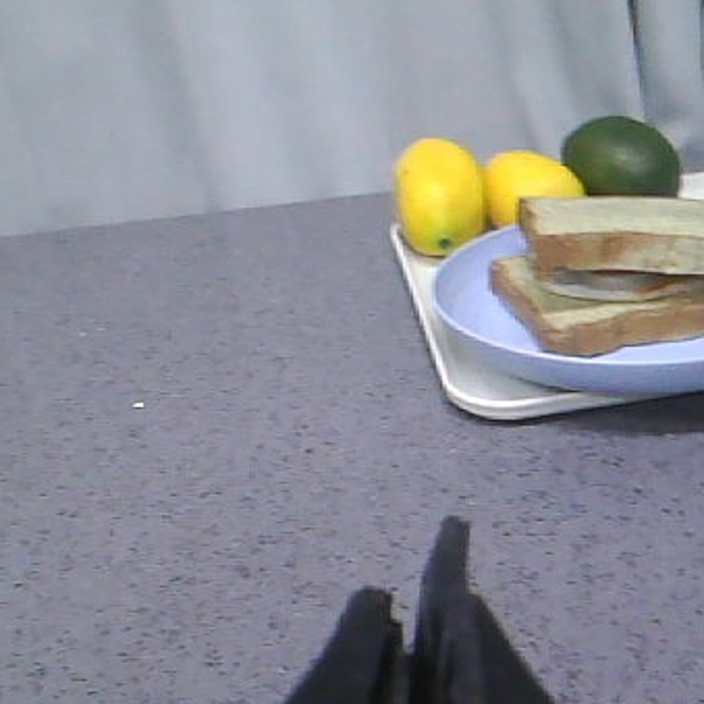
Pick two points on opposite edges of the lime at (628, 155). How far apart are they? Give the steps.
True size ≈ 7.6 cm
Edge pixels: (561, 155), (678, 155)
Size in the image = 678 − 561 = 117 px
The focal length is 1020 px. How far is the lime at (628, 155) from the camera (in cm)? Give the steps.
Distance = focal length × true size / size in the image = 1020 × 7.6 / 117 = 66.3 cm
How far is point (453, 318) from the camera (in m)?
0.568
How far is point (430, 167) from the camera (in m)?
0.656
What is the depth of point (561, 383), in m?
0.489
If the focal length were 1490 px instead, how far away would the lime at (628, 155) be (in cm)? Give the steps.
Distance = focal length × true size / size in the image = 1490 × 7.6 / 117 = 96.8 cm
